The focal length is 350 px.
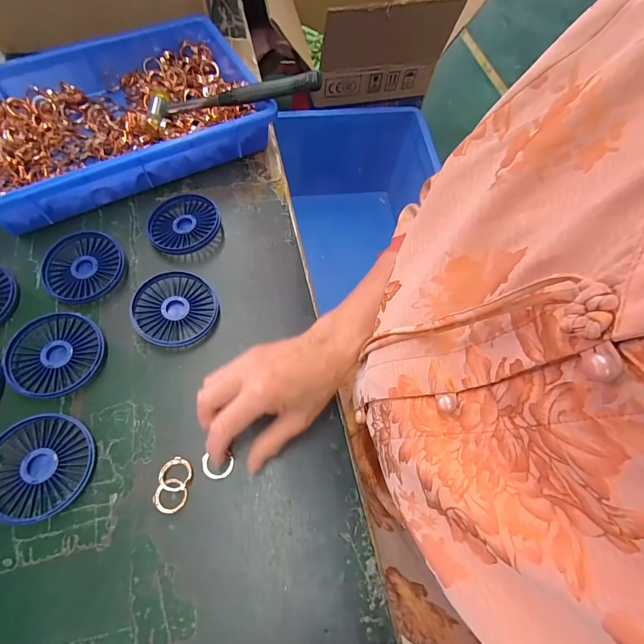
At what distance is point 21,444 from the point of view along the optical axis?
0.977 ft

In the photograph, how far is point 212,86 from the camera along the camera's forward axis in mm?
491

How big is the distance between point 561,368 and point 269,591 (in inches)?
10.87

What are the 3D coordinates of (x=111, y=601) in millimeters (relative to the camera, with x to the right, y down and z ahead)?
(-169, 223, 268)

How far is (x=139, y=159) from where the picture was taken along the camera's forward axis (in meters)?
0.387

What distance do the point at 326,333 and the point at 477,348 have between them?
0.132 meters

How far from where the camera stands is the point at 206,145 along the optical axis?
1.386 ft

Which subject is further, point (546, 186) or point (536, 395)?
point (546, 186)

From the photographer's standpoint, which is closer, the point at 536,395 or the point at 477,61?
the point at 536,395

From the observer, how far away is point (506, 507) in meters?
0.182

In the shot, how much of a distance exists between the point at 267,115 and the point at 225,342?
0.288m

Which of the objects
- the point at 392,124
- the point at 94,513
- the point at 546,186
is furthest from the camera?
the point at 392,124

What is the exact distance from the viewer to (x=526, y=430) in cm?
18.1

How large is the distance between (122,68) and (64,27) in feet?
0.523

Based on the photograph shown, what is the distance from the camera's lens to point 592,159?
18.1 cm

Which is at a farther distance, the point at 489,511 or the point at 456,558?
the point at 456,558

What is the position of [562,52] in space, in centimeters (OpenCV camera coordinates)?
(12.8, -14.5, 20.0)

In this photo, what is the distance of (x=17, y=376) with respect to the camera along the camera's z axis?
1.040ft

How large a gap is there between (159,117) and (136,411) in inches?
14.97

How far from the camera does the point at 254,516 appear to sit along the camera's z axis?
0.307 meters

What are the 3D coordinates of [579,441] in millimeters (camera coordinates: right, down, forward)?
(108, 51, 158)

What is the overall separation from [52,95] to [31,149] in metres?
0.094

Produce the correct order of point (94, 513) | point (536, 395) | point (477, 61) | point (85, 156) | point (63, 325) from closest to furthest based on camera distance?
point (536, 395), point (94, 513), point (63, 325), point (85, 156), point (477, 61)
